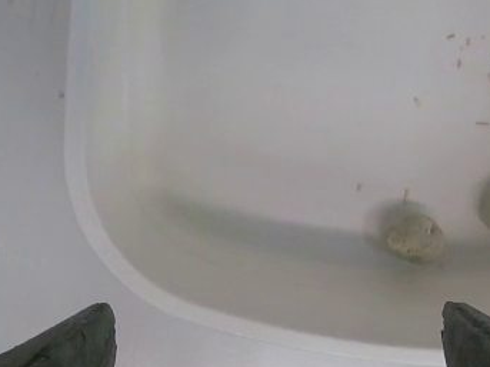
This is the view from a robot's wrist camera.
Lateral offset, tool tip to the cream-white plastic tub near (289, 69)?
0.6 centimeters right

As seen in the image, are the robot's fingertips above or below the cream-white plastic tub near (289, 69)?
below

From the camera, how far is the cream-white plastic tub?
32.9 centimeters

